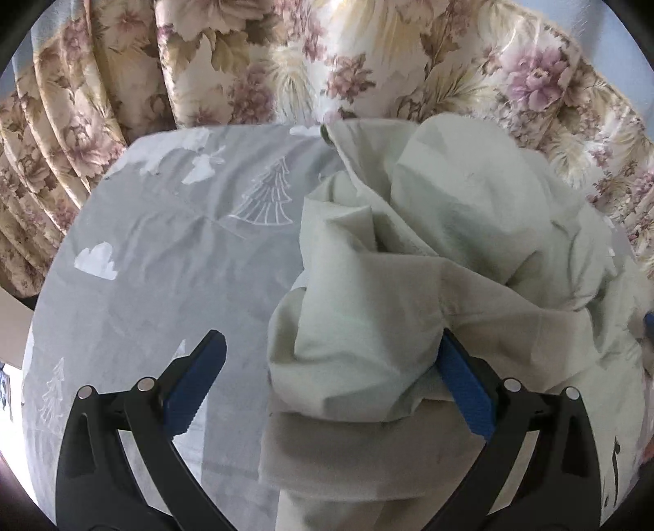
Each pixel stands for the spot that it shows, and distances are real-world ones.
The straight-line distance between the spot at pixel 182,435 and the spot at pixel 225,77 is 16 inches.
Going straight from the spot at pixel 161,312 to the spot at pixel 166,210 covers 4 inches.
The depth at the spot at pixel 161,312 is 6 inches.
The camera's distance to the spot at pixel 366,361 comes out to 3 inches.
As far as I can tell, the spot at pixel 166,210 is 8 inches from the camera.
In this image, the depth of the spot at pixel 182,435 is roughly 4 inches.
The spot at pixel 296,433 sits 4 inches from the camera.
